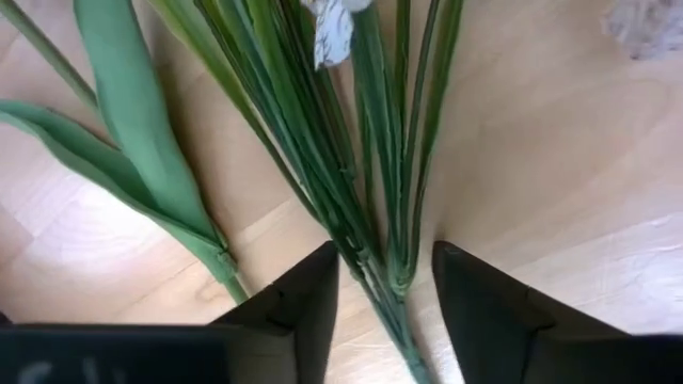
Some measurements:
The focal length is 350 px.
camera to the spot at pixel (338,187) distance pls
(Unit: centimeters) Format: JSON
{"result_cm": 9.1}

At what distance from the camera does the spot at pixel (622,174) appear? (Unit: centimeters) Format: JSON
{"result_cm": 8.1}

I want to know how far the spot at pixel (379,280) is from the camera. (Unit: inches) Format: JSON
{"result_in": 3.9}

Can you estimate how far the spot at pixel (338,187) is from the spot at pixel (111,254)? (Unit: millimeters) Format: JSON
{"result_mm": 91}

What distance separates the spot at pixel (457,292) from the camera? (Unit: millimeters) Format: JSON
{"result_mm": 82}

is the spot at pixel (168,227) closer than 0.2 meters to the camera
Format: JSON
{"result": true}

